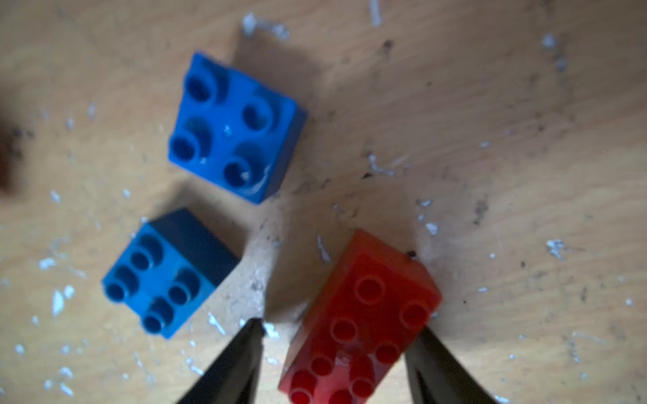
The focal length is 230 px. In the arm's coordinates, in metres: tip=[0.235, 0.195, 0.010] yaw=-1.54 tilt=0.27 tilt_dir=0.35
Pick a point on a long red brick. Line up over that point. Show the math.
Long red brick: at (361, 315)
Going straight down, the gripper lands at: (327, 330)
Gap right in the image ≈ 0.013 m
Gap up in the image ≈ 0.022 m
Image right, in the arm's axes = (cos(yaw), sin(yaw)) = (cos(-1.54), sin(-1.54)) = (0.031, -1.000)
Image up, in the arm's axes = (-sin(yaw), cos(yaw)) = (1.000, 0.031)
Move = gap right × image right + gap up × image up = 0.013 × (0.031, -1.000) + 0.022 × (1.000, 0.031) = (0.022, -0.012) m
Goal = tip + move = (0.235, 0.195) + (0.022, -0.012) = (0.257, 0.183) m
Distance to move = √(0.022² + (-0.012)²) = 0.025 m
Lined up to begin with (within 0.02 m)? 0.025 ≥ 0.02, so no
